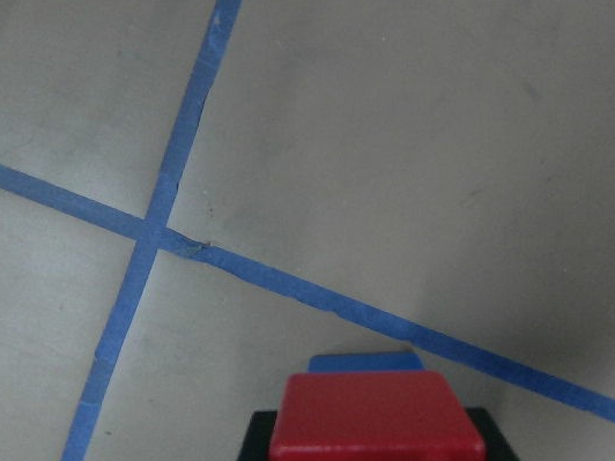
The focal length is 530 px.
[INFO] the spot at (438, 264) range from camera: 23.0 centimetres.
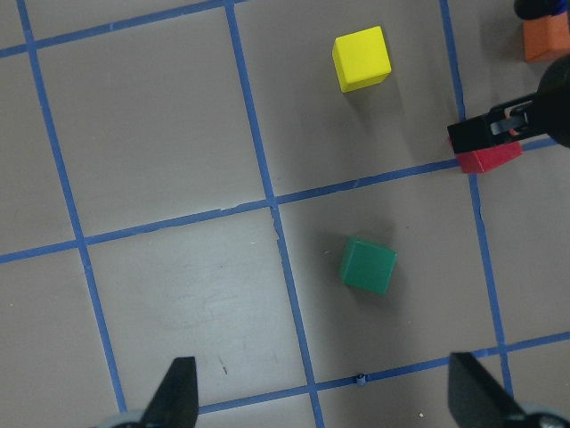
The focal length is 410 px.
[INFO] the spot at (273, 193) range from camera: 49.9 centimetres.
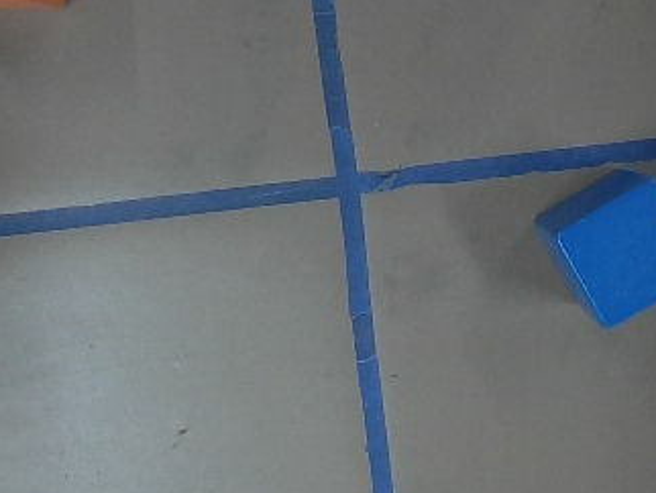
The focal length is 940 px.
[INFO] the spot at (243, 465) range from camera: 46.4 centimetres.
